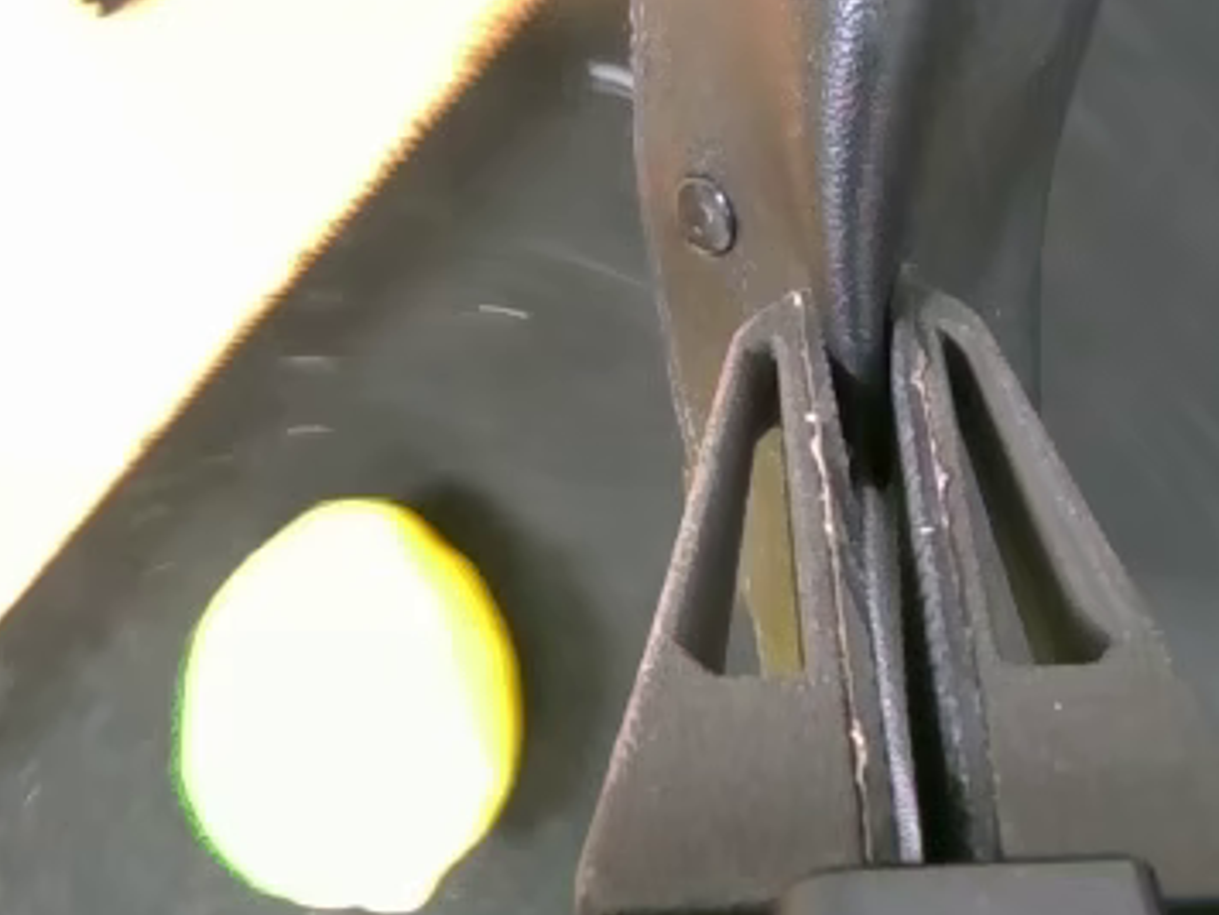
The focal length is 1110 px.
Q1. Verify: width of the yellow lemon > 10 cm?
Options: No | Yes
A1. No

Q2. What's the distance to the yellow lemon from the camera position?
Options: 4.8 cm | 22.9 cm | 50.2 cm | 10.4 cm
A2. 22.9 cm

